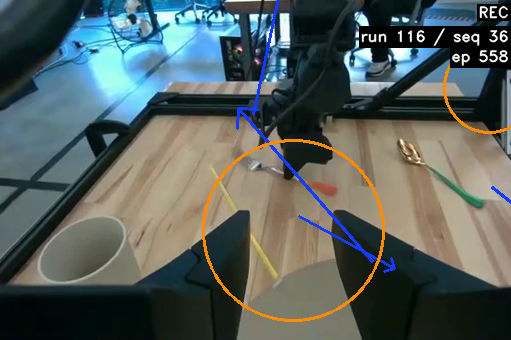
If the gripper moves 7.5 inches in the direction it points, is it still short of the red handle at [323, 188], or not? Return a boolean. True
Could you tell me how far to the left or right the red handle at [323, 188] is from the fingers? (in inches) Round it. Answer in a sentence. The TCP must translate sideways to align with the red handle at [323, 188], by 3 inches to the right.
